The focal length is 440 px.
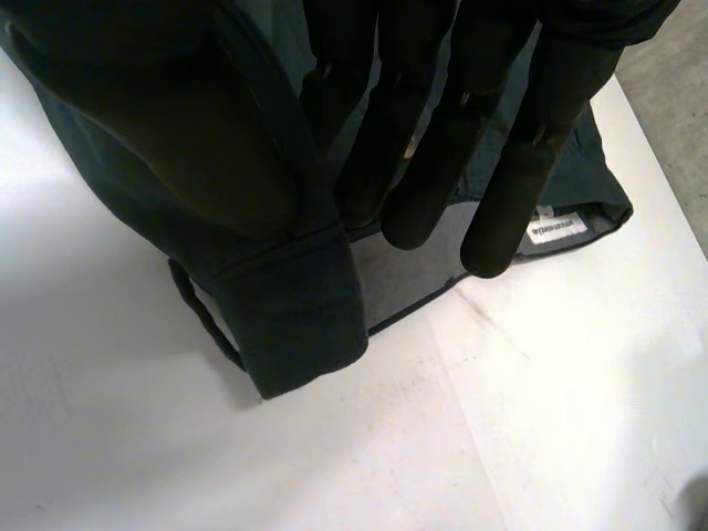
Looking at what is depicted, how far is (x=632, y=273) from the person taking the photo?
0.387 metres

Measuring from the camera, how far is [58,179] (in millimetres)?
153

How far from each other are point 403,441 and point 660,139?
0.607m

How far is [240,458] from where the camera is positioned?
0.517 ft

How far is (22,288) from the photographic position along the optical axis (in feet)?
0.459

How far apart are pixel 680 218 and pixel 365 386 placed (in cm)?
56.5

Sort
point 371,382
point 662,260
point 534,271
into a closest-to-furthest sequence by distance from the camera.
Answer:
point 371,382 → point 534,271 → point 662,260

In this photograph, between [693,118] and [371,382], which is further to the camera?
[693,118]

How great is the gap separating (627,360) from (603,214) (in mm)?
117

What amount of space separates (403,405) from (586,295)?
0.658ft

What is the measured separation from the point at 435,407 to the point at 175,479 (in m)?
0.119

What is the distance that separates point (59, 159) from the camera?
155 mm

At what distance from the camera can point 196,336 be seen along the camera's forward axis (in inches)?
6.38

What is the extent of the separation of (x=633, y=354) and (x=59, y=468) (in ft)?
1.222

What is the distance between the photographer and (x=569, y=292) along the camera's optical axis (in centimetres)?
31.2

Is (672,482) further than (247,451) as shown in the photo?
Yes

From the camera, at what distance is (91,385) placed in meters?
0.142

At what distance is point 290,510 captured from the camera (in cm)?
16.1

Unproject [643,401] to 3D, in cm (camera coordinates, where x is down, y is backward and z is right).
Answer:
(10.4, -32.3, 22.0)

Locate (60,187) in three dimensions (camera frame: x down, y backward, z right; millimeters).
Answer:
(-26, -153, -102)

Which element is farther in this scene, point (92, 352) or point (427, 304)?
point (427, 304)

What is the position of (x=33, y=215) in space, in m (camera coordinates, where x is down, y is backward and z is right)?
(-0.016, -0.146, -0.107)

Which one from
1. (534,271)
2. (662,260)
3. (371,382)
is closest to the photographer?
(371,382)
